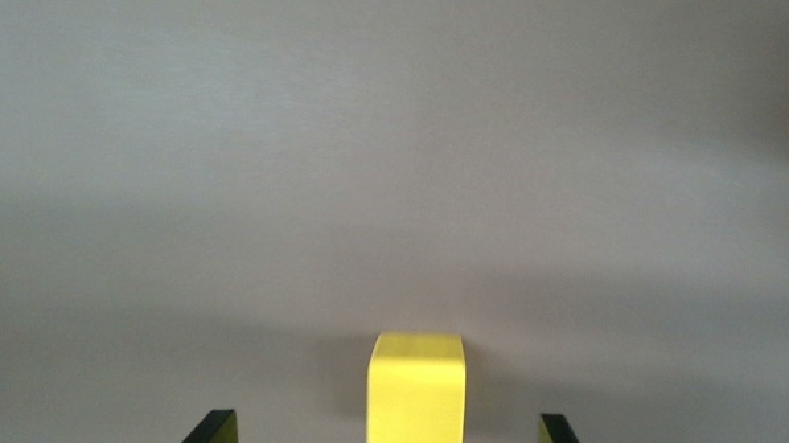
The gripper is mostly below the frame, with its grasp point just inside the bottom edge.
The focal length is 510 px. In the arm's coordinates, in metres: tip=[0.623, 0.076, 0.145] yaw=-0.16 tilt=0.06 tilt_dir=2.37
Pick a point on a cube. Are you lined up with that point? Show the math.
Cube: pixel (418, 394)
Going straight down, the gripper lands at: (417, 322)
Offset right in the picture ≈ 0.003 m
Offset up in the picture ≈ -0.025 m
Picture right, in the arm's axes = (cos(yaw), sin(yaw)) = (cos(-0.16), sin(-0.16)) = (0.987, -0.159)
Picture up, in the arm's axes = (-sin(yaw), cos(yaw)) = (0.159, 0.987)
Move = offset right · picture right + offset up · picture up = 0.003 · (0.987, -0.159) + (-0.025) · (0.159, 0.987) = (-0.001, -0.025) m
Target = tip + move = (0.623, 0.076) + (-0.001, -0.025) = (0.622, 0.051) m
Length of the move = √((-0.001)² + (-0.025)²) = 0.025 m
Lined up (within 0.02 m)? 0.025 ≥ 0.02, so no
